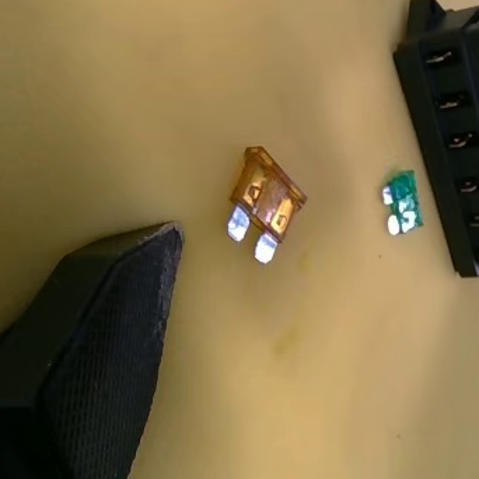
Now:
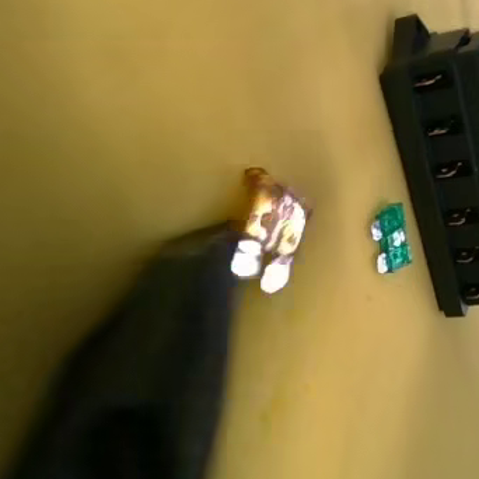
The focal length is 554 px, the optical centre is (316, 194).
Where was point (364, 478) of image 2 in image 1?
[371, 410]
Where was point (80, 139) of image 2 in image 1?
[118, 116]
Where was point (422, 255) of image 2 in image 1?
[436, 218]
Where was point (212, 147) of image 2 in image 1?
[228, 121]
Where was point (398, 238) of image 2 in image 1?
[409, 203]
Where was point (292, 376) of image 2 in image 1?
[301, 316]
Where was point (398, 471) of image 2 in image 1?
[406, 409]
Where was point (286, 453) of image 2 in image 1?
[295, 379]
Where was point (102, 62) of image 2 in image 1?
[135, 54]
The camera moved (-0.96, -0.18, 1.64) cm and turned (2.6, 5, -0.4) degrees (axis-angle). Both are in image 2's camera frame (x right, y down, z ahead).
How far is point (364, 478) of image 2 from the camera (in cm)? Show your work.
In image 1: (371, 410)
Lens distortion: small
Corrected for the turn = (371, 410) rotated by (-2.6, -5, 0.4) degrees = (321, 439)
Shift in x = 321 - 364 = -43 px
Pixels from centre = 321 - 316 = 5 px
Depth = (focal length * move right - pixels from centre * move ahead) / shift = (554 * (-0.96) - 5 * 1.64) / (-43) = (-531.84 - 8.2) / (-43) = -540.04 / (-43) = 12.6 cm
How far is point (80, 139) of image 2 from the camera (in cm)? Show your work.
In image 1: (118, 116)
Lens distortion: small
Corrected for the turn = (118, 116) rotated by (-2.6, -5, 0.4) degrees = (63, 138)
Shift in x = 63 - 80 = -17 px
Pixels from centre = 63 - 316 = -253 px
Depth = (focal length * move right - pixels from centre * move ahead) / shift = (554 * (-0.96) - (-253) * 1.64) / (-17) = (-531.84 - (-414.92)) / (-17) = -116.92 / (-17) = 6.9 cm
